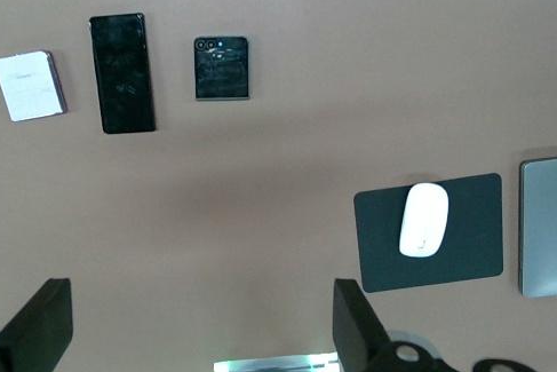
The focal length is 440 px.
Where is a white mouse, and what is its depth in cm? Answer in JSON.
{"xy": [427, 203], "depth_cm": 60.9}
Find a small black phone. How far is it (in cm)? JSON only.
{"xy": [119, 36], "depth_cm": 57.5}
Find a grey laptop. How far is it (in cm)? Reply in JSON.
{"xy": [556, 186], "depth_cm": 61.0}
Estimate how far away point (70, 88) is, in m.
0.602
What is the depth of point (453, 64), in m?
0.580
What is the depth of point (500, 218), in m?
0.629
